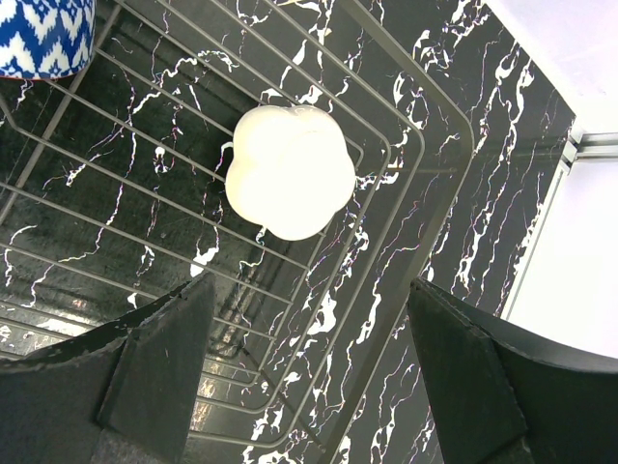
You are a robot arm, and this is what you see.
1. How far left or right of the fingertips is the dish rack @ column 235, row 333?
6.1 centimetres left
2. What is the depth gap between the gripper fingertips and the dish rack, along the approach direction only?
Approximately 5.6 centimetres
